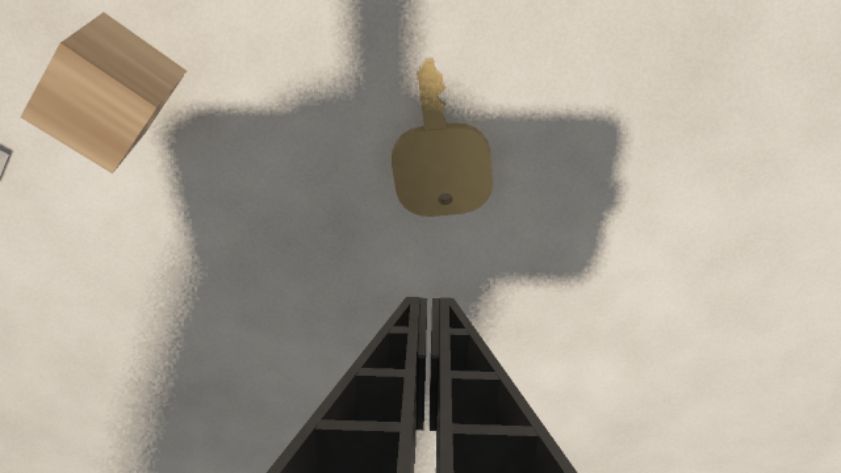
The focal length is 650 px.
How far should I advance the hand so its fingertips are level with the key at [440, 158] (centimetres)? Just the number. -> 6.8
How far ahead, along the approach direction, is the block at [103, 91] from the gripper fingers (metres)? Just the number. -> 0.046
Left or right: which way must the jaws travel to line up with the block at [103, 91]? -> left
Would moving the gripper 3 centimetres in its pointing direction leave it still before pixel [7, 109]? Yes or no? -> Yes.
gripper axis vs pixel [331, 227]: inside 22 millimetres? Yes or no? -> No.
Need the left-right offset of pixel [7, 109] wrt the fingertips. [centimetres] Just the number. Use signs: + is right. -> -11.2
